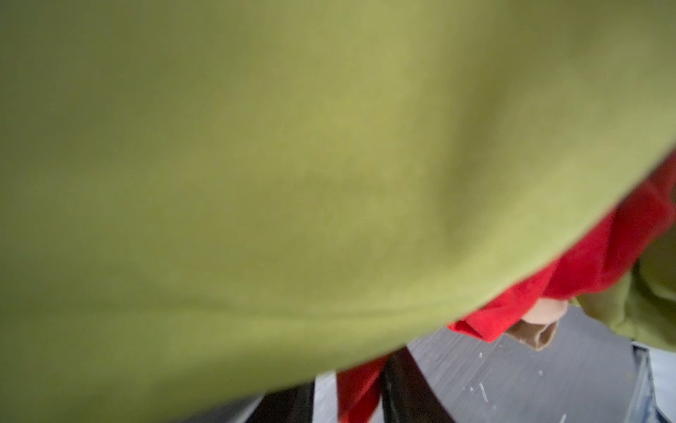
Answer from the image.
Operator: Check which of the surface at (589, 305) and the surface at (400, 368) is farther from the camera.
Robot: The surface at (589, 305).
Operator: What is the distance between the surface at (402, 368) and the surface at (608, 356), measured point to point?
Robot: Approximately 44.9 cm.
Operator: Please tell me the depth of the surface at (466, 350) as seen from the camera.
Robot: Approximately 15.9 cm.
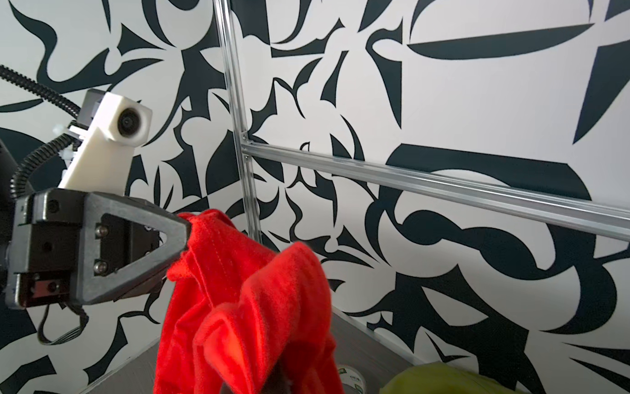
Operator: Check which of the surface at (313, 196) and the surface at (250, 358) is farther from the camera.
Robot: The surface at (313, 196).
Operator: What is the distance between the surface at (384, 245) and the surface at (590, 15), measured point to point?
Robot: Approximately 47.7 cm.
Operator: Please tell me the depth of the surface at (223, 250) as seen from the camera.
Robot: Approximately 16.8 cm.
